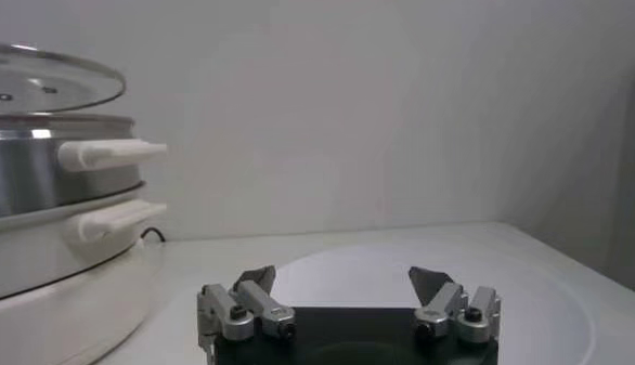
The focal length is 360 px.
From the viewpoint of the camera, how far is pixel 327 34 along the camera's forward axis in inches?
24.88

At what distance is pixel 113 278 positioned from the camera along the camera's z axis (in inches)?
13.04

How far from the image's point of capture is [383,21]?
62.4 cm

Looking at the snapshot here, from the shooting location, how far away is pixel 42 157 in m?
0.27

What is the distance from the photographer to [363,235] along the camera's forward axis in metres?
0.65

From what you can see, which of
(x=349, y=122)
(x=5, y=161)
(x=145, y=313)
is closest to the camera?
(x=5, y=161)

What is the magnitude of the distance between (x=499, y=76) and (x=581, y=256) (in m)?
0.41

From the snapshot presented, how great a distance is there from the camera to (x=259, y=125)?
2.178 ft

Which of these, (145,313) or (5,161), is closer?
(5,161)

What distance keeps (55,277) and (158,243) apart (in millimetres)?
427

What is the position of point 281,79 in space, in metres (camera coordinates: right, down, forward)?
(-0.066, -0.186, 0.649)

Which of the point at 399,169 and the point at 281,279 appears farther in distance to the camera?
the point at 399,169

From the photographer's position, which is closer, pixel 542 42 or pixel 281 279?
pixel 281 279

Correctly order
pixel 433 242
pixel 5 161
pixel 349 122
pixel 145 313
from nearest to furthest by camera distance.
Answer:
pixel 5 161, pixel 145 313, pixel 433 242, pixel 349 122

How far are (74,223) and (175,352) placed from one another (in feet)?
0.50

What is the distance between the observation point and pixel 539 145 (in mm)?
658

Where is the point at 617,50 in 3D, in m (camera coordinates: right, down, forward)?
(0.541, -0.239, 0.626)

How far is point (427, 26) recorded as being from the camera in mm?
624

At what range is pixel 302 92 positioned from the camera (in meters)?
0.65

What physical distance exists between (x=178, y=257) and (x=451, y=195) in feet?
1.68

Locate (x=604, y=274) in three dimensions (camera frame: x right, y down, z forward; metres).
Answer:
(0.593, 0.190, 0.708)

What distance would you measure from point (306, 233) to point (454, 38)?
0.45 m

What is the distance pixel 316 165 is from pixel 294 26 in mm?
249
